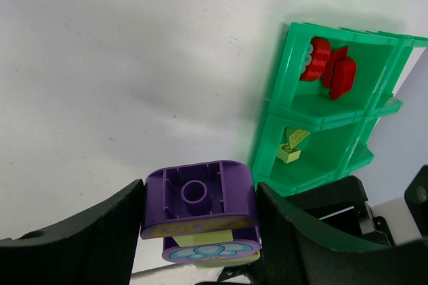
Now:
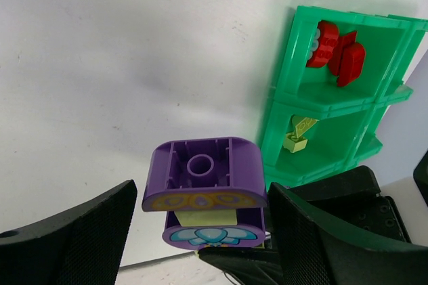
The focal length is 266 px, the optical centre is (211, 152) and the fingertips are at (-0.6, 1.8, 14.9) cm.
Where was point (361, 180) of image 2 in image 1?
[349, 189]
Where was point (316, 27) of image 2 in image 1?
[309, 42]
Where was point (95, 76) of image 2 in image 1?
[92, 89]
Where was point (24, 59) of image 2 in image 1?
[23, 72]
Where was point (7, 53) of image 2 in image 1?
[6, 66]
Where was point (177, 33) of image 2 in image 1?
[174, 48]
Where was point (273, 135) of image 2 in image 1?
[267, 145]
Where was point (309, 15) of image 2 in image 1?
[303, 31]
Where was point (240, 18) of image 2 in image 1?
[236, 33]
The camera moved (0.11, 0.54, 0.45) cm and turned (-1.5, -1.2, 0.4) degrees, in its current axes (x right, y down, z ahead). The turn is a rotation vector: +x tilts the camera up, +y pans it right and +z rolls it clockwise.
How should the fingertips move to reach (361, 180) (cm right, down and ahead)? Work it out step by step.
Same point in image 1: (349, 189)
Lens distortion: small
With the camera's turn undone = (349, 189) rotated by (1.5, 1.2, -0.4) degrees = (356, 181)
Disparity in x = 356 − 361 = -5 px, too small to triangulate
Estimated depth ≈ 18.1 cm
Right of the camera = (x − centre x) × depth ÷ focal length = (361 − 211) × 18.1 ÷ 266 = 10.2 cm
Down from the camera = (y − centre y) × depth ÷ focal length = (180 − 152) × 18.1 ÷ 266 = 1.9 cm
From the fingertips = (right, down, depth) − fingertips = (10.2, 1.9, 18.1) − (-0.6, 1.8, 14.9) = (10.8, 0.1, 3.2) cm
Between the fingers? no
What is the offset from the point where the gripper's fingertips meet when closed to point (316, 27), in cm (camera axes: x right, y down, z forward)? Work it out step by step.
Same point in image 1: (309, 42)
Lens distortion: small
With the camera's turn undone = (309, 42) rotated by (1.5, 1.2, -0.4) degrees = (316, 32)
Disparity in y = 32 − 27 = 5 px, too small to triangulate
Estimated depth ≈ 31.4 cm
Right of the camera ≈ 12.5 cm
Down from the camera ≈ -15.0 cm
From the fingertips = (right, down, depth) − fingertips = (12.5, -15.0, 31.4) − (-0.6, 1.8, 14.9) = (13.1, -16.8, 16.5) cm
Between the fingers? no
